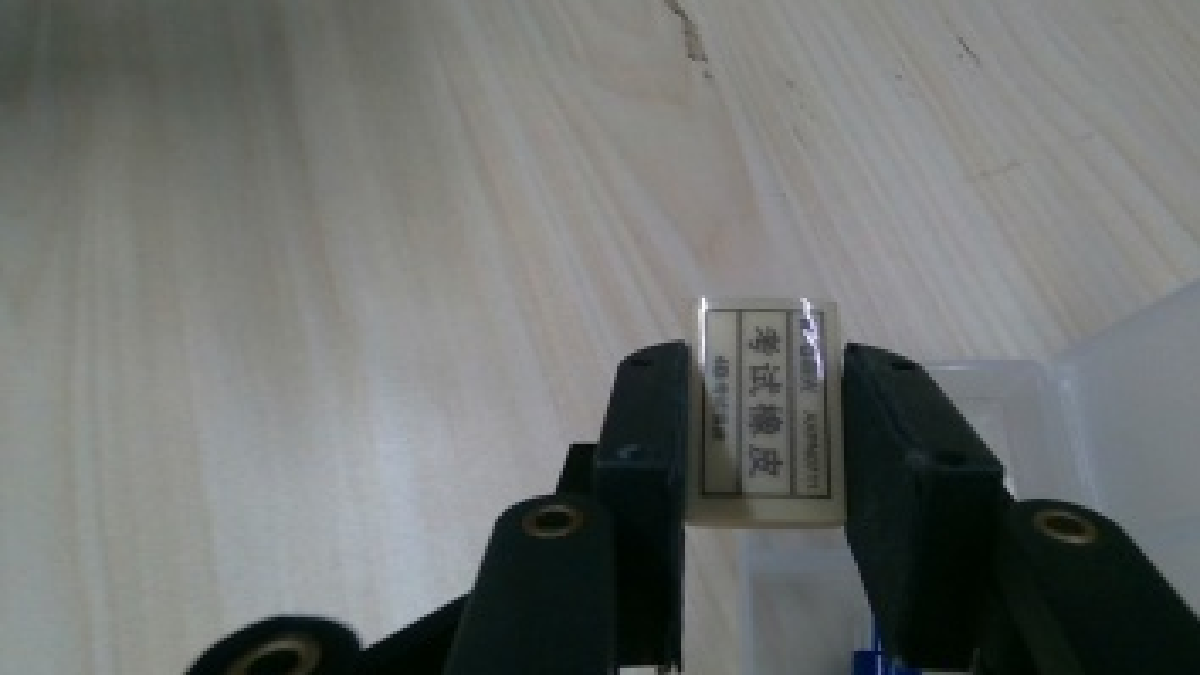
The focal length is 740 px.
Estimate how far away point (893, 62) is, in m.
0.231
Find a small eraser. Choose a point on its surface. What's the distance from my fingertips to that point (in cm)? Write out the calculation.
Where the fingertips would meet: at (748, 392), depth ≈ 11.2 cm
Small eraser: at (764, 456), depth ≈ 8.5 cm
Forward = object depth − fingertip depth = 8.5 − 11.2 = -2.7 cm
Right of the fingertips ≈ 0.0 cm
Down from the fingertips ≈ 0.6 cm
Straight-line distance = √(forward² + right² + down²) = √((-2.7)² + 0.0² + 0.6²) = 2.8 cm
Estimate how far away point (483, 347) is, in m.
0.187
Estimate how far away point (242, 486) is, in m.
0.171
